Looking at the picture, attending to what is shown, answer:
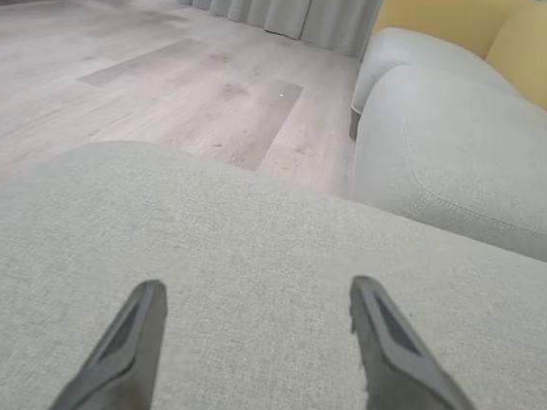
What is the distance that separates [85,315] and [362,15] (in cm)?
381.8

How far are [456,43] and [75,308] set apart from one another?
2913 mm

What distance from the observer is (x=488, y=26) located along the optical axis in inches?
105.74

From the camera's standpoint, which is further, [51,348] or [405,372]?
[51,348]

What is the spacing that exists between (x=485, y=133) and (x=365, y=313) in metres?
0.980

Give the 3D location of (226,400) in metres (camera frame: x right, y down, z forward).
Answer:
(-0.024, 0.099, 0.231)

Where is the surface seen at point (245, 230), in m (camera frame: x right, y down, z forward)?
(-0.023, 0.021, 0.380)

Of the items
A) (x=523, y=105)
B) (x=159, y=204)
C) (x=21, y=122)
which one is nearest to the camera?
(x=159, y=204)

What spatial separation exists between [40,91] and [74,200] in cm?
133.8

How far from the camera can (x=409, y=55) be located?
1.863 metres

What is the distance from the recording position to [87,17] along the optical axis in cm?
261.6

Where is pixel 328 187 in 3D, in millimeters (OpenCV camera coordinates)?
(169, -54, 1484)

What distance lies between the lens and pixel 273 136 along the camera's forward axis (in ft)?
5.725

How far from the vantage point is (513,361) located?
30.8cm

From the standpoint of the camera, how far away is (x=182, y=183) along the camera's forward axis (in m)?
0.437

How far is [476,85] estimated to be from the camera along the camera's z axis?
1.501 m

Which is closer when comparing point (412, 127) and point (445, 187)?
point (445, 187)

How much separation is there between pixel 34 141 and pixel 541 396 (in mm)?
1258

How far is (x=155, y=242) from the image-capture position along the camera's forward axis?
33.7 centimetres

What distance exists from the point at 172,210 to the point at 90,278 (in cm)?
10.9

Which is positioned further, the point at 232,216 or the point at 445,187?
the point at 445,187

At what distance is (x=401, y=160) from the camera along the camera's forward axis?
830 mm

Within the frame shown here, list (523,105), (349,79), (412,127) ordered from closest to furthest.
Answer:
(412,127), (523,105), (349,79)
